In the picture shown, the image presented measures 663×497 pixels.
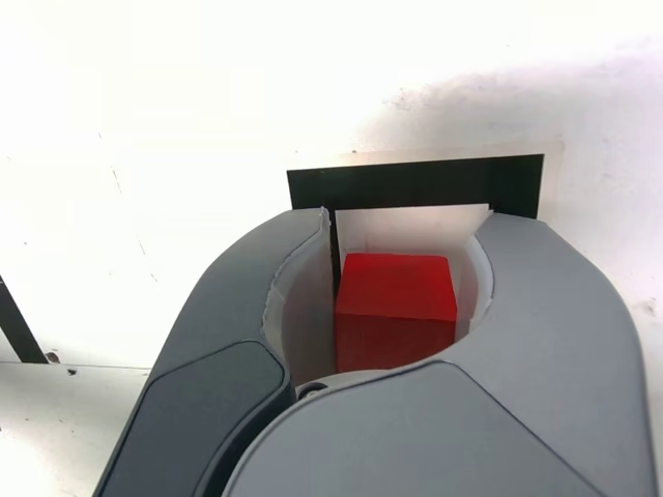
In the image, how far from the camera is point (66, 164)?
0.18 metres

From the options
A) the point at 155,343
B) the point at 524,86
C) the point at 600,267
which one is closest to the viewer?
the point at 524,86

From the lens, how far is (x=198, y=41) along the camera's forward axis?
14.9 cm

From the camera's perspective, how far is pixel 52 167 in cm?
18.3

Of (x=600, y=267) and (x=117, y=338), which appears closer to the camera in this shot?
(x=600, y=267)

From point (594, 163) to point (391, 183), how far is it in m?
0.07

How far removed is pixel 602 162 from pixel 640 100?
22 mm

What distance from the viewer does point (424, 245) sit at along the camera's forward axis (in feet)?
0.56

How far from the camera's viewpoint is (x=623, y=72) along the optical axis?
5.18 inches

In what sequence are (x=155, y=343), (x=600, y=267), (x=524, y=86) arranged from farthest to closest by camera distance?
(x=155, y=343) > (x=600, y=267) > (x=524, y=86)

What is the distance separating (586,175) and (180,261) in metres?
0.18

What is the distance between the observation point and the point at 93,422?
0.26 meters

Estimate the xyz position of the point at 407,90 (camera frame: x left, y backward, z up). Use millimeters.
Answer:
(-28, -144, 57)

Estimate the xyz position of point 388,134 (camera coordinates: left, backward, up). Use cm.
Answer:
(-2.3, -15.2, 4.3)

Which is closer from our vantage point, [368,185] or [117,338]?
[368,185]

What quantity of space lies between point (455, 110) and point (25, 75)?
173mm

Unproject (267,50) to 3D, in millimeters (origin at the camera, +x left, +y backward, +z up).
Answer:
(22, -146, 72)

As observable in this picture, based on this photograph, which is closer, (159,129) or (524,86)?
(524,86)

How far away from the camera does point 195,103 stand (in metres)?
0.16

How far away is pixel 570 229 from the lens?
15.7cm

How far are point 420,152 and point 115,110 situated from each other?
125mm

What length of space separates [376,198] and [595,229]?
8.5cm

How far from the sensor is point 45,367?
247 millimetres
